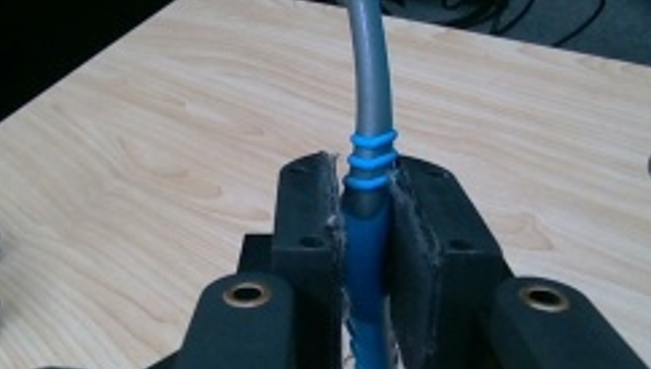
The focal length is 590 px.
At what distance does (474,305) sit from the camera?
78 mm

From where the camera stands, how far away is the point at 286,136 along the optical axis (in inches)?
17.57

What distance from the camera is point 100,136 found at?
1.668 ft

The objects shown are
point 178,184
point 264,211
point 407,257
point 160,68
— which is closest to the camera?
point 407,257

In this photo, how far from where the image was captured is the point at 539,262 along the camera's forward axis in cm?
31.6

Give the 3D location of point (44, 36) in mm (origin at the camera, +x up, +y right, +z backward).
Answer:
(229, -434, -891)

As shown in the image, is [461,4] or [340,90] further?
[461,4]

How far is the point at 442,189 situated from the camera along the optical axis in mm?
93

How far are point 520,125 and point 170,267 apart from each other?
0.817 feet

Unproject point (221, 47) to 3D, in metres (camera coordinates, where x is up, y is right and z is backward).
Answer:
(0.133, -0.101, -0.566)

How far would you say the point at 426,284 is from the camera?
79 millimetres

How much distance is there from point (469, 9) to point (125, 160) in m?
1.414

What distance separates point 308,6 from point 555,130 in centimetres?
29.6

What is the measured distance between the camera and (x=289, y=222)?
3.33 inches

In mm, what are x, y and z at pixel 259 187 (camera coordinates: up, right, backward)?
(-2, -47, -412)

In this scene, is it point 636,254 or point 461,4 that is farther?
point 461,4

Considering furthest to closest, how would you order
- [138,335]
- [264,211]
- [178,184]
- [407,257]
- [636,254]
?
[178,184]
[264,211]
[138,335]
[636,254]
[407,257]

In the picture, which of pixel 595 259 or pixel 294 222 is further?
pixel 595 259

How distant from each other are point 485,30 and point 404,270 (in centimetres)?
161.9

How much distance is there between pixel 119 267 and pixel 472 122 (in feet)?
0.849

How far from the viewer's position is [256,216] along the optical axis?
1.282 feet

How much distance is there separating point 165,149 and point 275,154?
3.94 inches

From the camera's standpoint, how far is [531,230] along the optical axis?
0.333 metres
